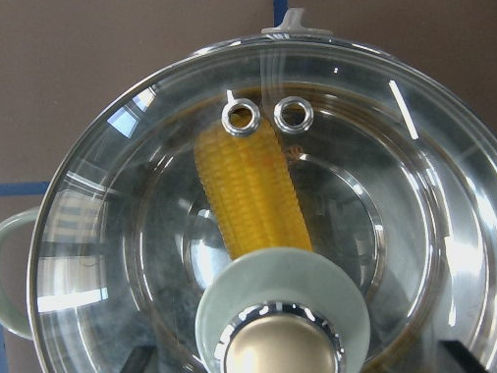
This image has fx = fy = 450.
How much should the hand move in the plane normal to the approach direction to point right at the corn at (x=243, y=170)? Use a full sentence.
It's 2.1 cm left and 5.9 cm up in the gripper's frame.
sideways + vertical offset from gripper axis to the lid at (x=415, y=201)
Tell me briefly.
Move the gripper 8.3 cm right and 3.7 cm up.
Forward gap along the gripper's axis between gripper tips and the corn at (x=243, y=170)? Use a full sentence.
In the gripper's forward direction, the gap from the tips to the corn at (x=243, y=170) measures 8.8 cm.
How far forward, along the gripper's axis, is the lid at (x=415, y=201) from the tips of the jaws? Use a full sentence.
To be level with the lid at (x=415, y=201), the gripper must still advance 12.2 cm.
